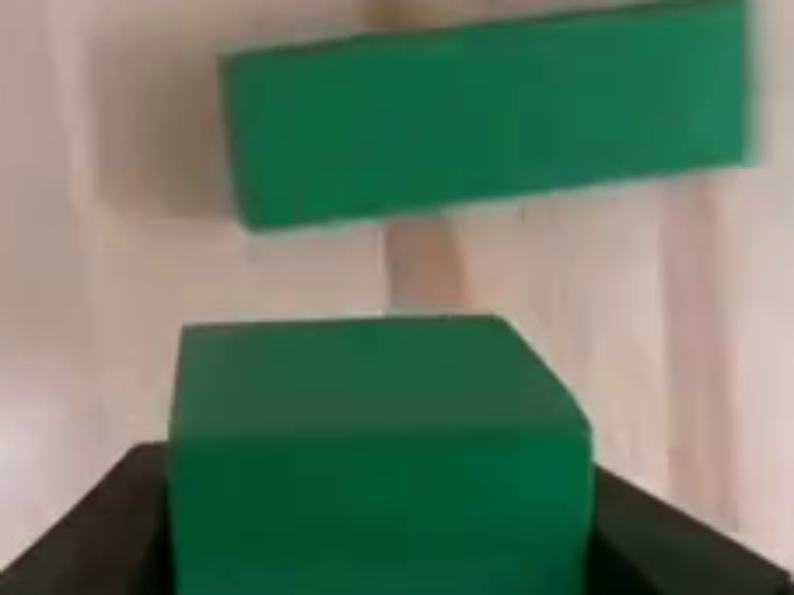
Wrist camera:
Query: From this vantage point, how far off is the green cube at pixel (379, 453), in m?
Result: It's about 0.081 m away.
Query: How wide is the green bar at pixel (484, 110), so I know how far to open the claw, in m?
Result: It's about 0.024 m across.
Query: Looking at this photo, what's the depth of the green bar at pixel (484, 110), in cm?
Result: Its depth is about 15.6 cm.
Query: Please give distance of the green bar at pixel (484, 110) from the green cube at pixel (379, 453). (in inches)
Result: 3.4 in or so.
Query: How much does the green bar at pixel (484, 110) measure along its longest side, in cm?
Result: I'd put the green bar at pixel (484, 110) at 7.5 cm.
